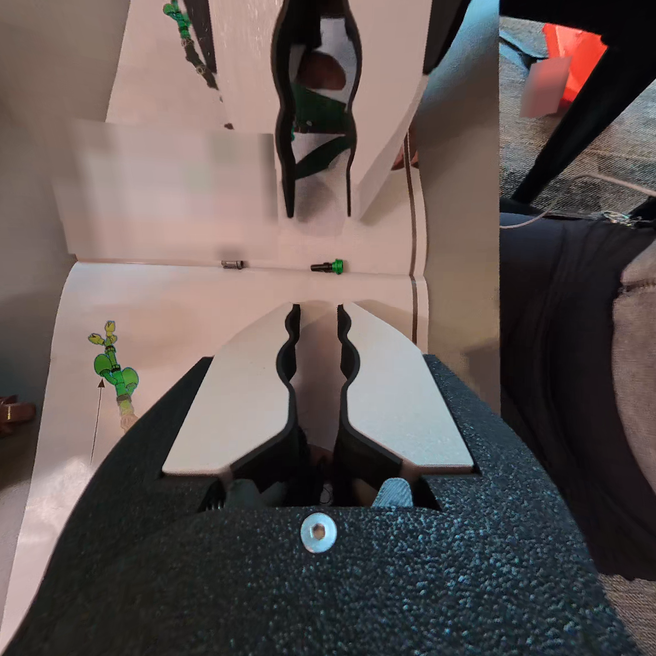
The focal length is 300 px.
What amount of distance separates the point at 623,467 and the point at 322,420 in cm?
23.6

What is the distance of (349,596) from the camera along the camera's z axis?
1.71 inches

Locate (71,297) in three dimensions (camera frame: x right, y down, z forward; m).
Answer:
(-0.125, -0.015, 0.140)

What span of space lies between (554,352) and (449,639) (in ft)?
0.945

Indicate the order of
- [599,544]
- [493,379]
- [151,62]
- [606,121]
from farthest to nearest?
[606,121]
[599,544]
[151,62]
[493,379]

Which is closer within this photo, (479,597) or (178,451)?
(479,597)

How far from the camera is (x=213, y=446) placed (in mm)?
67

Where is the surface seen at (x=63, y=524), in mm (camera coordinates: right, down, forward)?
(-112, 83, 122)

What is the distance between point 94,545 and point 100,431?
10.1 cm

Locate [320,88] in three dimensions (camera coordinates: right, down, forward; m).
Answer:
(-0.005, -0.143, 0.177)

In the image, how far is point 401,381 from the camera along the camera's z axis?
85mm

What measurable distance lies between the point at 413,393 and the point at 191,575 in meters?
0.060

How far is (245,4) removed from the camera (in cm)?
9.3

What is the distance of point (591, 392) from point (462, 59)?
0.250 metres

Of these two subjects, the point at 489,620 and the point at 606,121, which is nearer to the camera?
the point at 489,620

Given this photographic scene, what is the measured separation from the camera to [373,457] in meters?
0.068

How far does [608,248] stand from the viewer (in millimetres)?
278

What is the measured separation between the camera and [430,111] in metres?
0.180

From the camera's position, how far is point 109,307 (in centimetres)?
14.1

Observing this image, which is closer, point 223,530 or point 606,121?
point 223,530

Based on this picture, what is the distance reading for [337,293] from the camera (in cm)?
15.2

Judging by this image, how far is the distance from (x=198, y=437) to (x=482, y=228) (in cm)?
17.1

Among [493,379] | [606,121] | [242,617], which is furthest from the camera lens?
[606,121]
